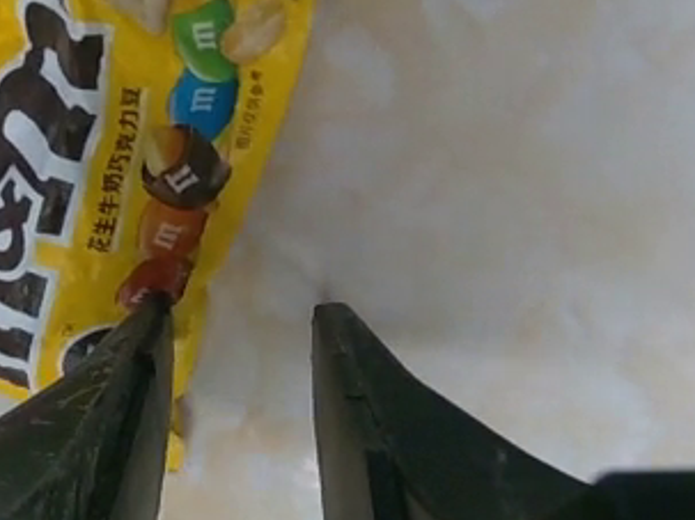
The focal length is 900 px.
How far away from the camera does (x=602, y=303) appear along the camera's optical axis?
5.55 inches

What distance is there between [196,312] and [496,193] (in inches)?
2.09

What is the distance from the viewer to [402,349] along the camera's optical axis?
0.495 ft

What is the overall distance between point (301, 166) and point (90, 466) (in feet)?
0.232

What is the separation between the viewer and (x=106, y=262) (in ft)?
0.457

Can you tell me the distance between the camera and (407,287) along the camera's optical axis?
147mm

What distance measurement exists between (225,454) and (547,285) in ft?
0.219

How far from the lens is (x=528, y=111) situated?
0.133m

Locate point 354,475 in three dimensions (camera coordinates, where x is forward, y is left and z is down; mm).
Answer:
(97, -1, 23)

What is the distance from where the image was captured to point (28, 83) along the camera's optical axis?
0.130 m

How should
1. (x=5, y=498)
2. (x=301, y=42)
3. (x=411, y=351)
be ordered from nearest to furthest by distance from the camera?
(x=5, y=498) → (x=301, y=42) → (x=411, y=351)

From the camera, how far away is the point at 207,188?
137 millimetres

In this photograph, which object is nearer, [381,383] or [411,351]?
[381,383]

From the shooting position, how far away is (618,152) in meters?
0.132

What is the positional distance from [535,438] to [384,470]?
0.072 metres

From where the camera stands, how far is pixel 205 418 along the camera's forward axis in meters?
0.165

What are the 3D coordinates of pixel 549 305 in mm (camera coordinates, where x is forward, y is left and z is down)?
(143, -31, 7)

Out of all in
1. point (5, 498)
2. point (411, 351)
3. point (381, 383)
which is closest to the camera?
point (5, 498)

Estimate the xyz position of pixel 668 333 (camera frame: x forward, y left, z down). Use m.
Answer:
(0.140, -0.048, 0.011)

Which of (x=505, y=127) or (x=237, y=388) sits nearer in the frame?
(x=505, y=127)

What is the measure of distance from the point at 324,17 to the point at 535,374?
6.5 cm

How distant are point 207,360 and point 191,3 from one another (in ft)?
0.214
